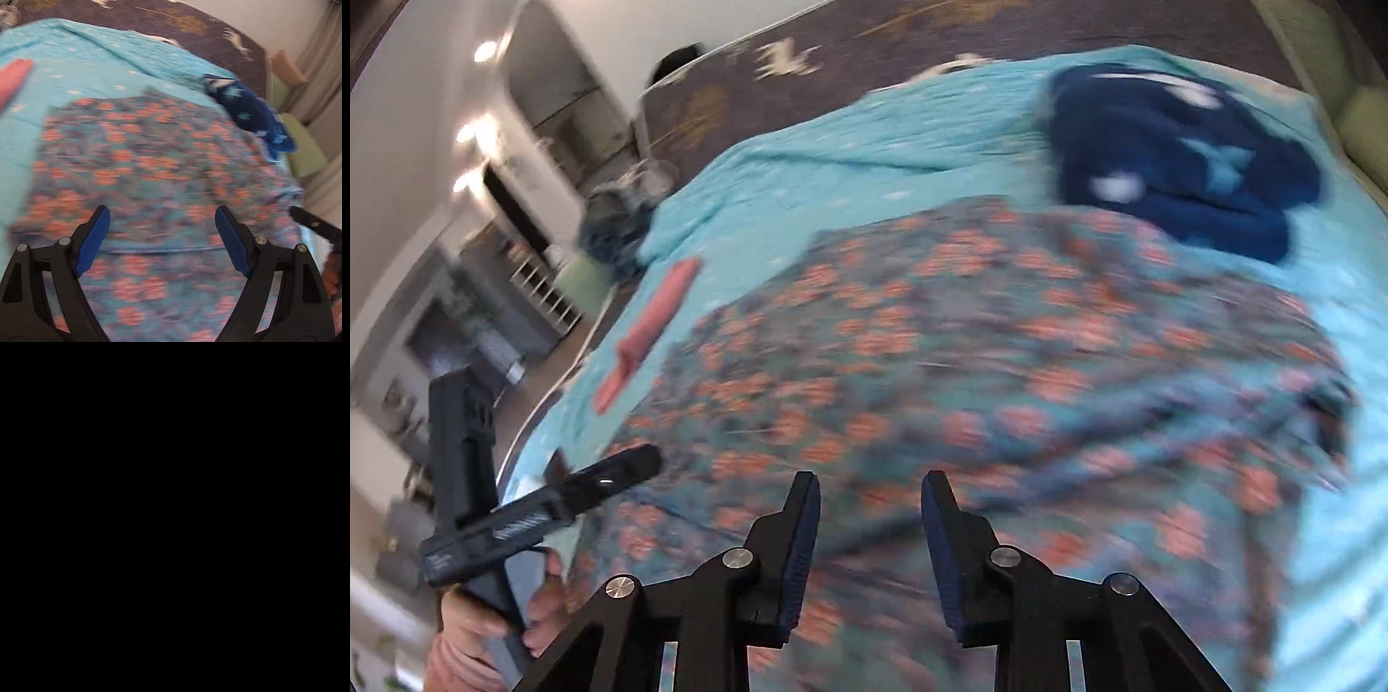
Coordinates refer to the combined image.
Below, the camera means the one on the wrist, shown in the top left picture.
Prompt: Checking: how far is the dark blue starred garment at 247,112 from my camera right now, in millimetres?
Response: 333 millimetres

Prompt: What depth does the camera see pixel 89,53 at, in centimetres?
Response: 41.4 centimetres

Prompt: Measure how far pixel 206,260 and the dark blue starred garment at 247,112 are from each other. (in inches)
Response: 13.1 inches

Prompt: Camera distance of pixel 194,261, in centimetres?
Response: 12.2 centimetres

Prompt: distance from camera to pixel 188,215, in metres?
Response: 0.148 metres

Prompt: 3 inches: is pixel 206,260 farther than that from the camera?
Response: Yep

